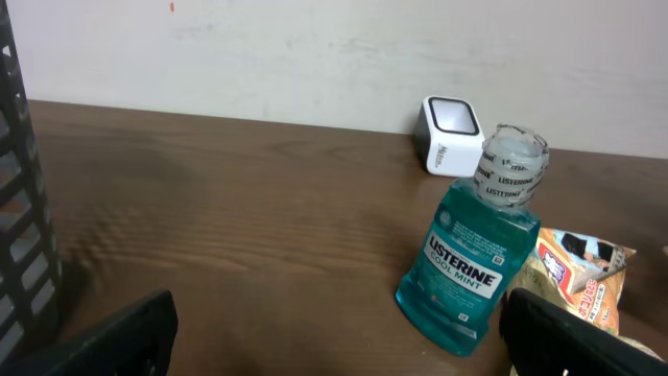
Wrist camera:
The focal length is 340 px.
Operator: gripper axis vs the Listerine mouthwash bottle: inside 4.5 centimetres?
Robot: no
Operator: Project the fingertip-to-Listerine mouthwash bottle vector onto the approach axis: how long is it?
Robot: About 11.2 centimetres along the axis.
